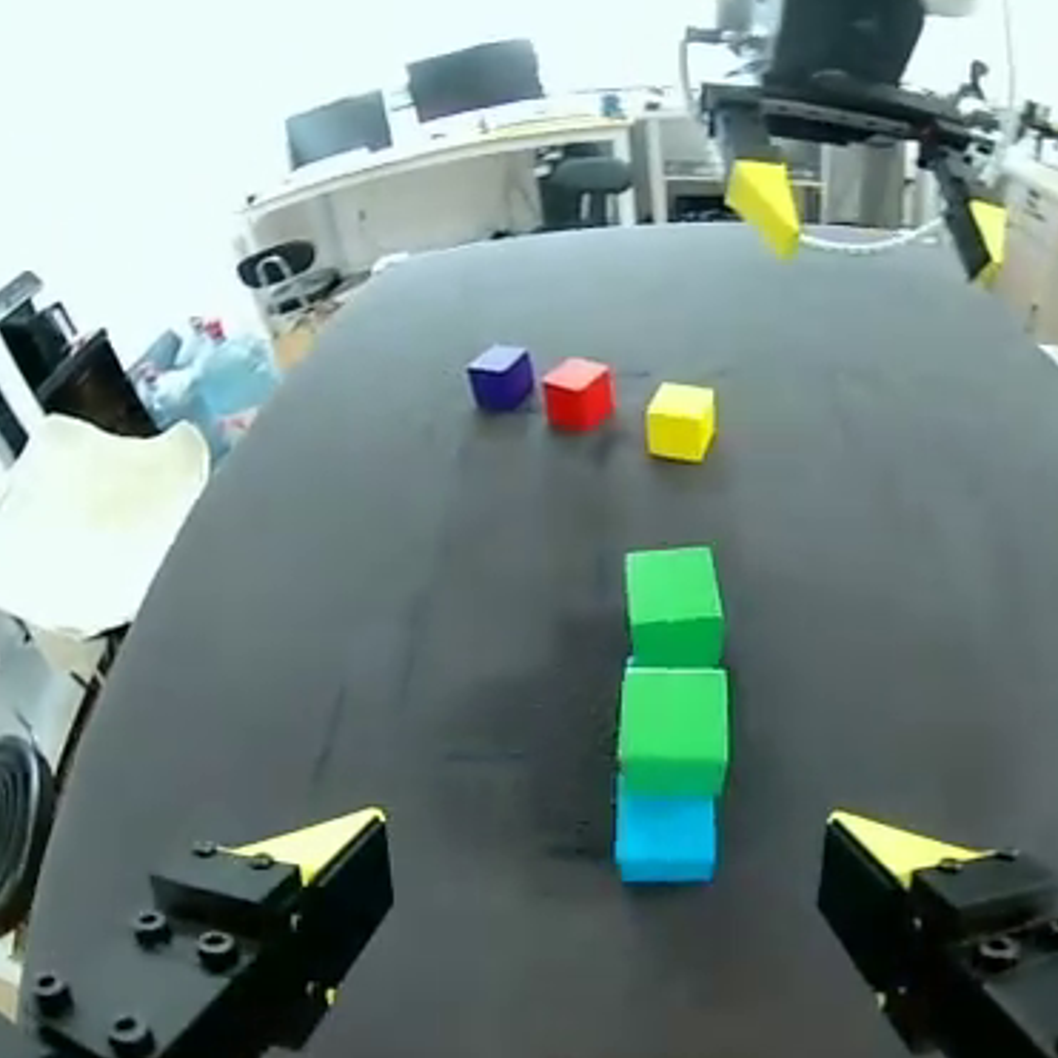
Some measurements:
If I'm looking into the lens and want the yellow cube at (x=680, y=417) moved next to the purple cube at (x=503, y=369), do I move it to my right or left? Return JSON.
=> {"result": "right"}
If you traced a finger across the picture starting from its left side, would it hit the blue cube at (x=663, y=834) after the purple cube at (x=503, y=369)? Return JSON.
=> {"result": "yes"}
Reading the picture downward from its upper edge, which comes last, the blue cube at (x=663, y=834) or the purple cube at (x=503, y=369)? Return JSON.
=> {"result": "the blue cube"}
